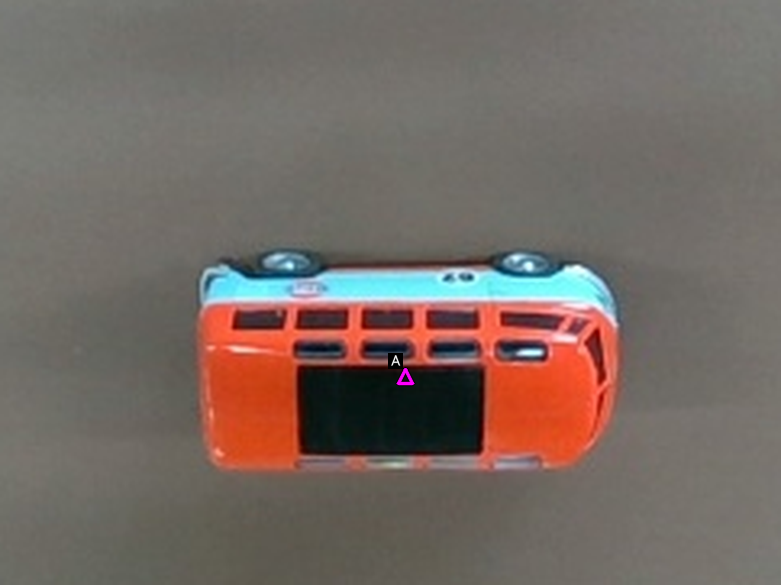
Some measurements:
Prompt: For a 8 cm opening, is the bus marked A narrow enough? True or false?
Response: true

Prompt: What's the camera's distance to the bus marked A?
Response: 34.0 cm

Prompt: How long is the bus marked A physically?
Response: 11.8 cm

